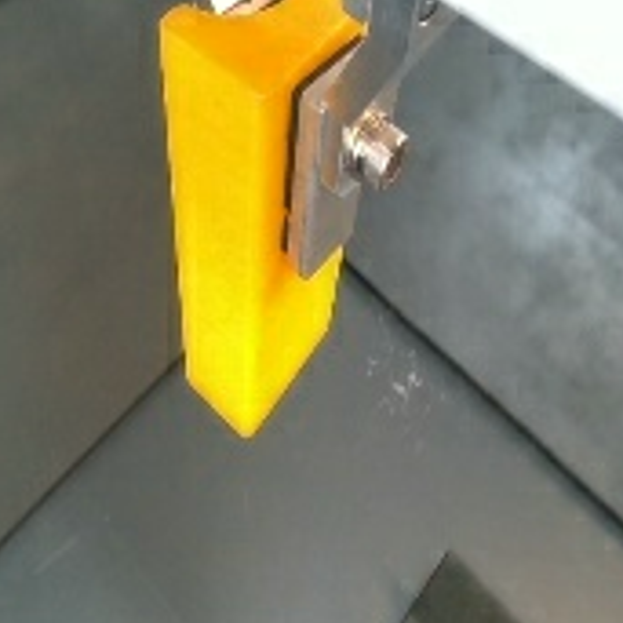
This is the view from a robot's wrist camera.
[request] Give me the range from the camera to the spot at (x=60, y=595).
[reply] 33.1 cm
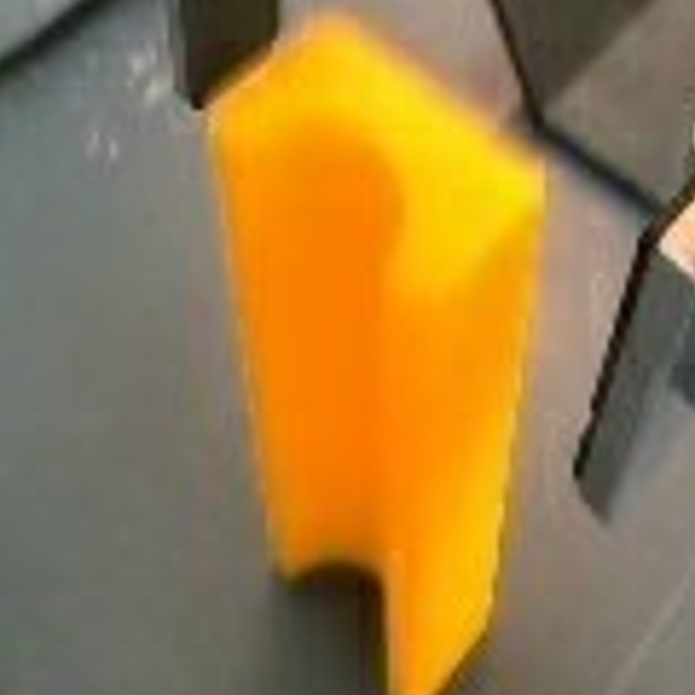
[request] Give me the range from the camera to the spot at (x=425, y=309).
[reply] 12.4 cm
